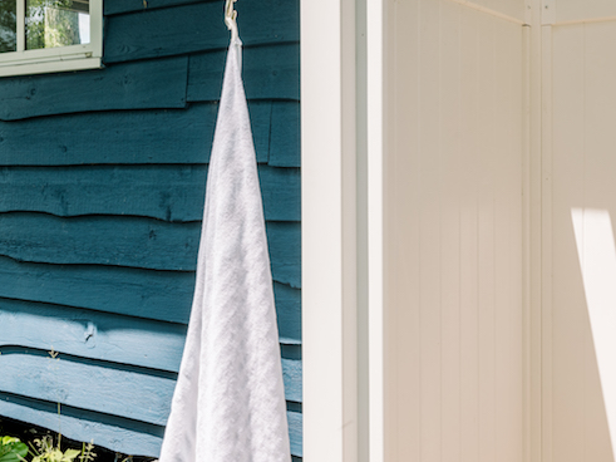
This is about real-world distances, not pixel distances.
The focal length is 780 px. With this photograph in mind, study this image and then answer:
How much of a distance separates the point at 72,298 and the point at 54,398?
0.42 m

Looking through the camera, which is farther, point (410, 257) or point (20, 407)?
point (20, 407)

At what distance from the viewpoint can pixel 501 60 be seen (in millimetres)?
1612

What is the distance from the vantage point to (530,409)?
1807 mm

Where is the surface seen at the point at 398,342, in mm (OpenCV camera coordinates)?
(148, 180, 1285)

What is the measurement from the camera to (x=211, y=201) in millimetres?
1455

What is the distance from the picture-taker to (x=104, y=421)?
10.2ft

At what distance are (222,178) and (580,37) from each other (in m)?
0.88

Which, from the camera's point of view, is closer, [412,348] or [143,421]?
[412,348]

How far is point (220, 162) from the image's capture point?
1.41 meters

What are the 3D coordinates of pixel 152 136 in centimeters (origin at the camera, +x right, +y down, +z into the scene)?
(-57, -35, 287)

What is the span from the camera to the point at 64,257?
3149mm

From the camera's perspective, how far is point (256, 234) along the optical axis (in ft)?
4.67

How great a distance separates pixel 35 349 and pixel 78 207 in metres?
0.65

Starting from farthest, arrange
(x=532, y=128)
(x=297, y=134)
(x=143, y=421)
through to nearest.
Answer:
(x=143, y=421)
(x=297, y=134)
(x=532, y=128)

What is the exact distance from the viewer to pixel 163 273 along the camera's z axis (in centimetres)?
290

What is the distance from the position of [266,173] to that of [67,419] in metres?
1.38

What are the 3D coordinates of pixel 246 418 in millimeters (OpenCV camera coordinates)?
(-111, 338, 1443)

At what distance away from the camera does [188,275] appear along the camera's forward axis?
112 inches

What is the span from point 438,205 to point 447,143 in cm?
12

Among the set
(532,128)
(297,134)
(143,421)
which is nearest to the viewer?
(532,128)

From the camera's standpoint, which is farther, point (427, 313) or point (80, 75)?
point (80, 75)

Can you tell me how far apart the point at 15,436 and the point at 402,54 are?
2864mm
